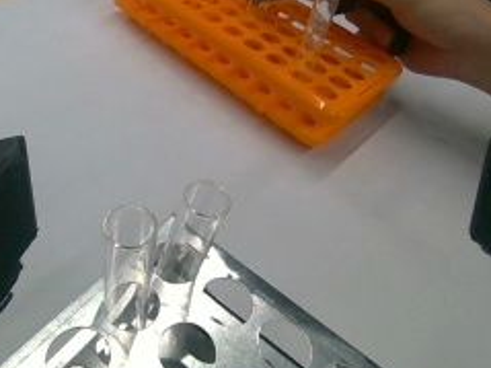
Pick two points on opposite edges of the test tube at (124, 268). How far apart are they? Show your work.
Physical size ~ 1.5 cm
Edges: (105, 268), (153, 268)
Apparent size = 153 - 105 = 48 px
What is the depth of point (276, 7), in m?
0.403
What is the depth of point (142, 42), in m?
0.403
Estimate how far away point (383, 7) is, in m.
0.359
